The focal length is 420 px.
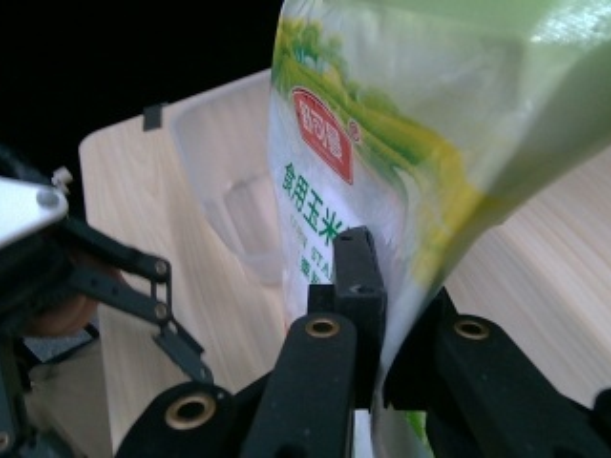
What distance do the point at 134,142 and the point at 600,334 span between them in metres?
0.472

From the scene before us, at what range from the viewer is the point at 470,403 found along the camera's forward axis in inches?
2.19

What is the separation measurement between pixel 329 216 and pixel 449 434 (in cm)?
8.3

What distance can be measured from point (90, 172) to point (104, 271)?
0.283 m

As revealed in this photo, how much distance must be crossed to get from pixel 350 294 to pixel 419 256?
14 millimetres

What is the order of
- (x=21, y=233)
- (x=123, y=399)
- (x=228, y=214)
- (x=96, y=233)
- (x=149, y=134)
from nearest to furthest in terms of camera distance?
(x=21, y=233)
(x=96, y=233)
(x=123, y=399)
(x=228, y=214)
(x=149, y=134)

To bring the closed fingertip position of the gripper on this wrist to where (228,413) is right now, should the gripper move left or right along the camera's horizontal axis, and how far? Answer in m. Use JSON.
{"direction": "left", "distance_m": 0.026}

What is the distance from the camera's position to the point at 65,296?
20.6 cm

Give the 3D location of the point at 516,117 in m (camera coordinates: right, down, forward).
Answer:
(0.031, -0.017, 0.060)

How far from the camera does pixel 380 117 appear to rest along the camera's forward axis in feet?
0.299

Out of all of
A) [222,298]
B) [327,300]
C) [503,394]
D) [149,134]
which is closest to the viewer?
[503,394]

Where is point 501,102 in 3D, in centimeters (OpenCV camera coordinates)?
(3.0, -2.0, 6.3)

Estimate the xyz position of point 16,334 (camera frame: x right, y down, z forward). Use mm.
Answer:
(-134, 49, 199)

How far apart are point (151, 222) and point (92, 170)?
0.117 metres

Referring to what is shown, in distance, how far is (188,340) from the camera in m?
0.214

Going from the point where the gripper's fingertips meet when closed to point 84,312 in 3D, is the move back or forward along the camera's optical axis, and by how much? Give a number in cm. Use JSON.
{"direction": "forward", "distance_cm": 11.1}

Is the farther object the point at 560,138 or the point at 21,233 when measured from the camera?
the point at 21,233

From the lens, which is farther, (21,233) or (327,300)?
(21,233)

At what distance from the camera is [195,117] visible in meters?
0.343

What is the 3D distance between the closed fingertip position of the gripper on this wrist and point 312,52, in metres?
0.064

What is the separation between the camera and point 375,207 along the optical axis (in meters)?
0.100

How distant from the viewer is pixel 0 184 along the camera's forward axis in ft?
0.542

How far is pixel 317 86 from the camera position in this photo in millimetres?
128

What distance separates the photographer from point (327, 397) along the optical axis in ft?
0.179

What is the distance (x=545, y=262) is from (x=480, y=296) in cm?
6.0

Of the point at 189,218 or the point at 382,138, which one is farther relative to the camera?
the point at 189,218

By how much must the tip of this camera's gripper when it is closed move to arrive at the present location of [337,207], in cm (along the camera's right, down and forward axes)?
(-0.5, -1.3, 2.0)
